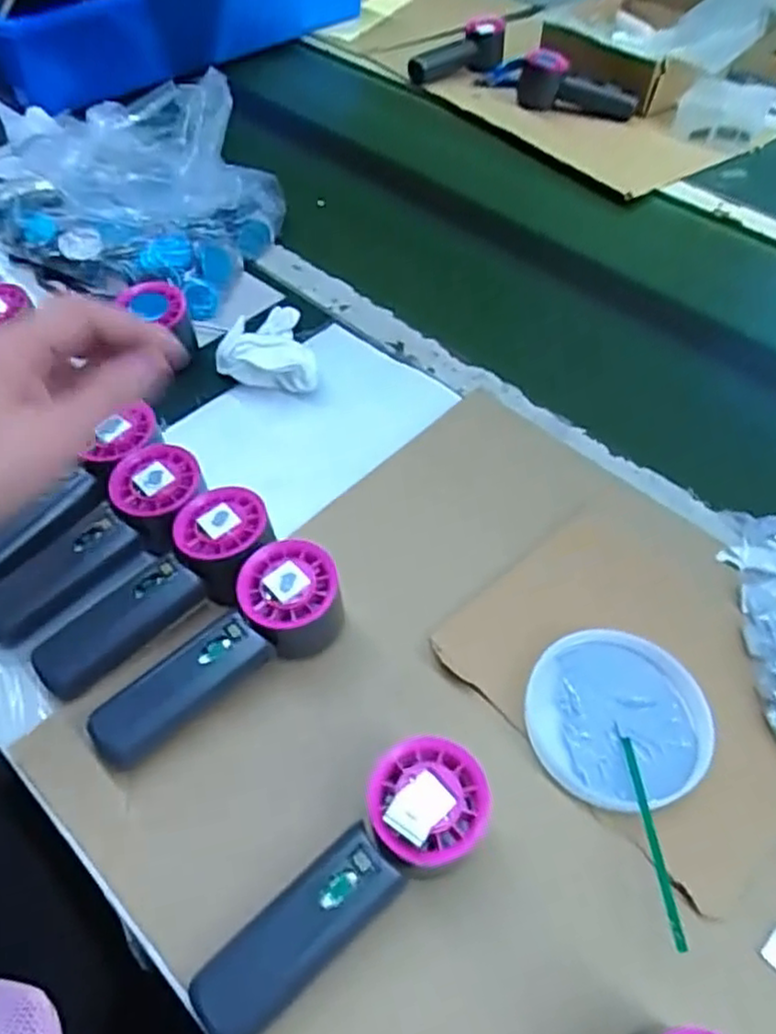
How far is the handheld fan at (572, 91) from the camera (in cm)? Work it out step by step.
Endpoints: (517, 85), (636, 101)
Physical span ≈ 16.3 cm
Apparent span = sqrt((636 - 517)^2 + (101 - 85)^2) = 120 px
Focal length ≈ 700 px
Depth = focal length * physical span / apparent span = 700 * 16.3 / 120 = 95.1 cm
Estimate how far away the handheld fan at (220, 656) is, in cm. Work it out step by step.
Endpoints: (111, 768), (329, 555)
Physical span ≈ 17.5 cm
Apparent span = sqrt((329 - 111)^2 + (768 - 555)^2) = 305 px
Depth = focal length * physical span / apparent span = 700 * 17.5 / 305 = 40.2 cm
